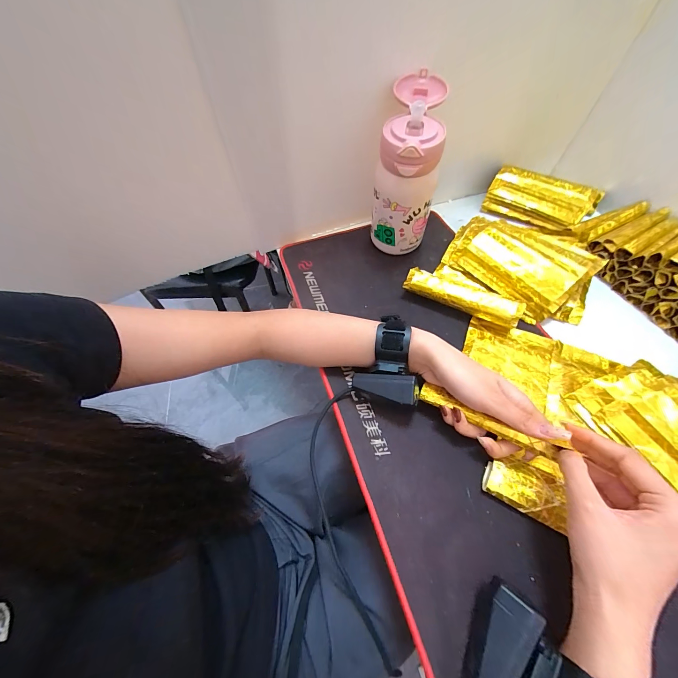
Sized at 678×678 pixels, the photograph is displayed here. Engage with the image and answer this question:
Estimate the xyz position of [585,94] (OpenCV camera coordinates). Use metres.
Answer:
(0.400, -0.397, 0.470)

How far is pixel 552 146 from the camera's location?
54.3cm

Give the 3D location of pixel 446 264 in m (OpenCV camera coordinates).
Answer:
(0.165, -0.114, 0.445)

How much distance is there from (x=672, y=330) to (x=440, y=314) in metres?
0.289

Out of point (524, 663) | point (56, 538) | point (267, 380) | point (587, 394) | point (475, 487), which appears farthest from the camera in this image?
point (267, 380)

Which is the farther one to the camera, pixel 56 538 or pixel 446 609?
pixel 446 609

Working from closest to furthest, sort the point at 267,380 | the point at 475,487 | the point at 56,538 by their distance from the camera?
the point at 56,538 → the point at 475,487 → the point at 267,380

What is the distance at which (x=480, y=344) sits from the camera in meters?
0.371

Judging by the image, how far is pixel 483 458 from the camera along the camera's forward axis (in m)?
0.300

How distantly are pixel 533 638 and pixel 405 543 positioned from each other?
0.100 metres

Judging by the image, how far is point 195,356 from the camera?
0.294m

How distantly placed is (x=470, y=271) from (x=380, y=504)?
333mm

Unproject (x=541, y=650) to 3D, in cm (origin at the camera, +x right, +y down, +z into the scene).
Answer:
(13.5, 20.8, 19.3)

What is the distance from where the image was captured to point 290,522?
410 millimetres

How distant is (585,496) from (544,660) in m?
0.108

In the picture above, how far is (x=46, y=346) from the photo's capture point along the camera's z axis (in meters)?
0.193

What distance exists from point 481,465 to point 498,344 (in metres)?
0.155

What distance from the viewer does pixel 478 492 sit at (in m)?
0.282

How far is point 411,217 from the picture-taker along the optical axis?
404 mm

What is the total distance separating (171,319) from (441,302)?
32.9 cm

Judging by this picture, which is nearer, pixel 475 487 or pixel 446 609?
pixel 446 609

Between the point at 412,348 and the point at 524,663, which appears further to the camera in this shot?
the point at 412,348

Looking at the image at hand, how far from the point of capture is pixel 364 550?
14.47 inches
